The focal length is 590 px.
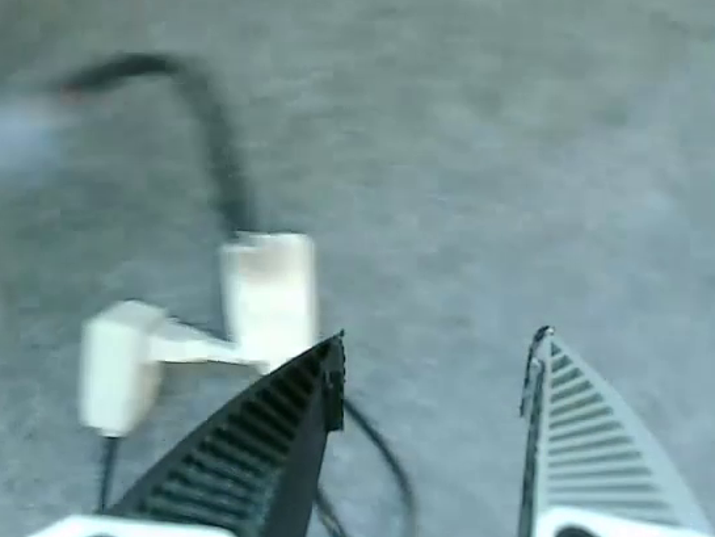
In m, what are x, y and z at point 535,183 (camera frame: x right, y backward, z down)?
(0.067, -0.223, -0.032)

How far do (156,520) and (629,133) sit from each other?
0.658ft

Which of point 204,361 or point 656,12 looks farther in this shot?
point 204,361

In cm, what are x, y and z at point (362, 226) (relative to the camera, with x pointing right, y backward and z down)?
(0.2, -24.0, -1.7)

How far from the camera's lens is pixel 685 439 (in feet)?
0.738

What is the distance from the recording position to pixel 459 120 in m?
0.226

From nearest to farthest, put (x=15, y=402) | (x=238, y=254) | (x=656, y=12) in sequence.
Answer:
(x=656, y=12), (x=238, y=254), (x=15, y=402)

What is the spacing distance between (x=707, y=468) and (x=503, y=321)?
9.5cm

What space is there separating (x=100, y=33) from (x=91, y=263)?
9.8 centimetres

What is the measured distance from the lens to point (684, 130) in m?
0.210

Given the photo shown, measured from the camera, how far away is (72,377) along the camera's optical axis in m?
0.281

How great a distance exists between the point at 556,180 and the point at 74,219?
20.6cm

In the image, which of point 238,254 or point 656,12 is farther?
point 238,254

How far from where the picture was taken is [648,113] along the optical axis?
8.32 inches

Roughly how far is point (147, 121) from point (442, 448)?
0.185 meters

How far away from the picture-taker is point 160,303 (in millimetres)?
265

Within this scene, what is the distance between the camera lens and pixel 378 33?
8.99 inches

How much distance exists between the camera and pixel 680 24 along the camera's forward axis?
20.5 centimetres

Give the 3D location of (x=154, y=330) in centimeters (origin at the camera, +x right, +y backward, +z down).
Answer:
(-7.9, -23.5, 2.4)

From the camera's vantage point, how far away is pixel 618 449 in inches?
3.57

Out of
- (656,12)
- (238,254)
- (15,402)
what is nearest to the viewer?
(656,12)

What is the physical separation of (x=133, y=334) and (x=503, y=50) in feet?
0.573

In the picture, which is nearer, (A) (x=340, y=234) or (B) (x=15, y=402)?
(A) (x=340, y=234)
